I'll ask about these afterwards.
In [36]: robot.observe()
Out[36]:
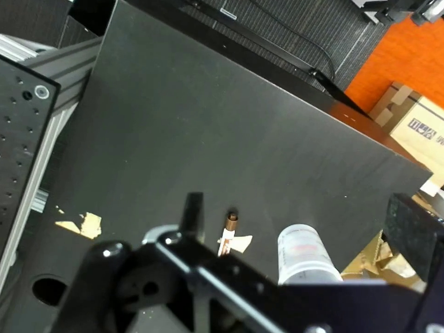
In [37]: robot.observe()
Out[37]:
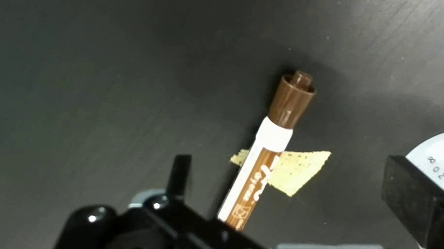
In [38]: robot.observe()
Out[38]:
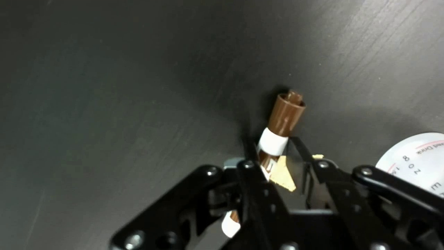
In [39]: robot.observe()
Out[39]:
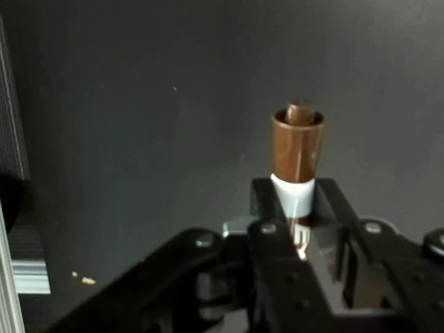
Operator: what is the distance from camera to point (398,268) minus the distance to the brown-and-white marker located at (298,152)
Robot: -5.1 cm
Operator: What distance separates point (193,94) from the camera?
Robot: 24.5 cm
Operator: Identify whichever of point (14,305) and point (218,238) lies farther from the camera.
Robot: Point (14,305)
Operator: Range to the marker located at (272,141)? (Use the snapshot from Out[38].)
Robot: 16.4 cm
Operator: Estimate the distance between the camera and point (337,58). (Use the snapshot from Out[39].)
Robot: 24.1 cm
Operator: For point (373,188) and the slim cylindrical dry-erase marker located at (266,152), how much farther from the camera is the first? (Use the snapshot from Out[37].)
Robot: 3.6 cm
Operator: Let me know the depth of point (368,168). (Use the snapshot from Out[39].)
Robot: 27.3 cm
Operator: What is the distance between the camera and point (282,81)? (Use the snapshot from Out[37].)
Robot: 17.5 cm
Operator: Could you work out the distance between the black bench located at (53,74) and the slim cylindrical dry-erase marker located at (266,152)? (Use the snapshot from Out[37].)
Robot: 11.6 cm
